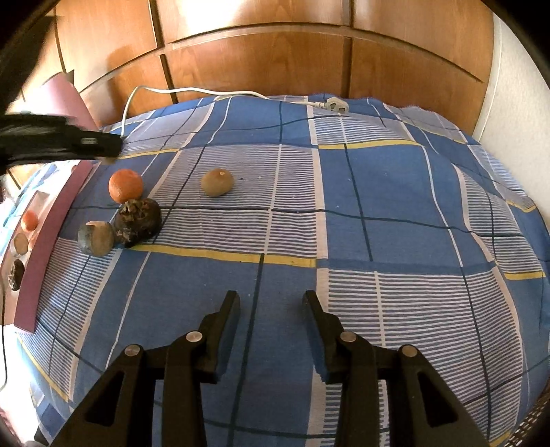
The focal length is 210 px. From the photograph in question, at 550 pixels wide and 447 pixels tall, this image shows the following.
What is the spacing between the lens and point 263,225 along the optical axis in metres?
0.16

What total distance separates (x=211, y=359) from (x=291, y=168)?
185mm

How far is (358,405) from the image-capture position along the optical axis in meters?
0.04

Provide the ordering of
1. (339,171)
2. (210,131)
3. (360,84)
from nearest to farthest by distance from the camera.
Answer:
1. (339,171)
2. (210,131)
3. (360,84)

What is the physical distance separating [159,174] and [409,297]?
27.6 centimetres

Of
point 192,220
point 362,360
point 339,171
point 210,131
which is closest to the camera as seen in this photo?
point 362,360

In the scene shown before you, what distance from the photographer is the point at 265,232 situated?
6.23 inches

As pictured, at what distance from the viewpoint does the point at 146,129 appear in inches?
12.47

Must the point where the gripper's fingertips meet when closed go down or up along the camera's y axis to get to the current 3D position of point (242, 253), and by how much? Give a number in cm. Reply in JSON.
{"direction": "up", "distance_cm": 2.7}

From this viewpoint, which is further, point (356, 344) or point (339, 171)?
point (339, 171)

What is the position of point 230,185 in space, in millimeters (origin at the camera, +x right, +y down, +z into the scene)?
(-35, -49, 181)

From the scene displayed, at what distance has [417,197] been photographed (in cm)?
17.5

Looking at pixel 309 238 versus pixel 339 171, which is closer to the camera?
pixel 309 238

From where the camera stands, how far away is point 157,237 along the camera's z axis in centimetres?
16.1

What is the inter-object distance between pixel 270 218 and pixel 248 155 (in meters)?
0.10

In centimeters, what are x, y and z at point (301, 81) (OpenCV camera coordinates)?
(6.4, -32.6, 34.1)

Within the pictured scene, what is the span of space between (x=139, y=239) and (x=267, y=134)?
19.8 cm

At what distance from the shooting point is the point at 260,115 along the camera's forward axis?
0.27m

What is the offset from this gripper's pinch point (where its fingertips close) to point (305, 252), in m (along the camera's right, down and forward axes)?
(0.023, -0.028, 0.016)

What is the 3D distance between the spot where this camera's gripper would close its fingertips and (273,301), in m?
0.004

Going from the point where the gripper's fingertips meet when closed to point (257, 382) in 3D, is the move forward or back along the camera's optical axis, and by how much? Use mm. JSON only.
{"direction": "back", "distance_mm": 34}

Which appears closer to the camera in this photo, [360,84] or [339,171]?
[339,171]

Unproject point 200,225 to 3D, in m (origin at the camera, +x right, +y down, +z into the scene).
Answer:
(-0.057, -0.012, 0.167)

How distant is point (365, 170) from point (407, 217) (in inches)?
2.73

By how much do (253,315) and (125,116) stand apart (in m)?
0.41

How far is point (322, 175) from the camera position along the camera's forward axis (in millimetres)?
195

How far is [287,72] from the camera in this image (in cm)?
32.8
